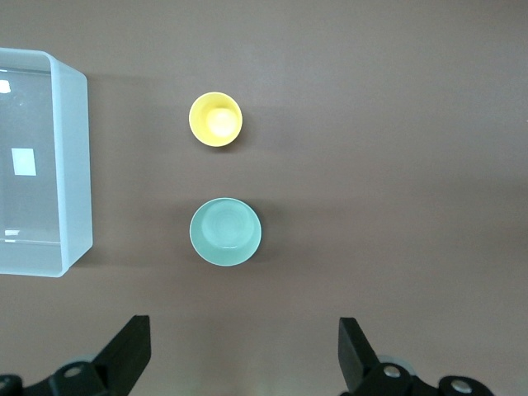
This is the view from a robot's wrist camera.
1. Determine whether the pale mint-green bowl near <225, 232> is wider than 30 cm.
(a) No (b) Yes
(a) No
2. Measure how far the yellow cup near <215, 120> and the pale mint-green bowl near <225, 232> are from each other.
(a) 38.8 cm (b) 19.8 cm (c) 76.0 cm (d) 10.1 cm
(b) 19.8 cm
